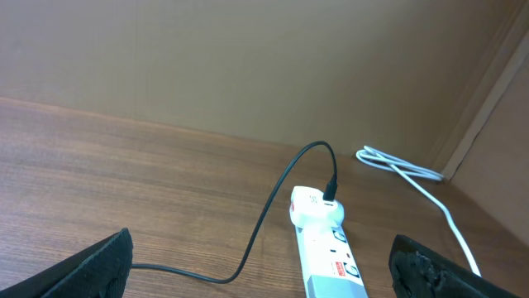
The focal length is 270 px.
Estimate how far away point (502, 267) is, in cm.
39.3
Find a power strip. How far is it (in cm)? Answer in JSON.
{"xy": [329, 267], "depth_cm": 29.7}
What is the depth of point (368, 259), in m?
0.36
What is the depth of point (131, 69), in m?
0.55
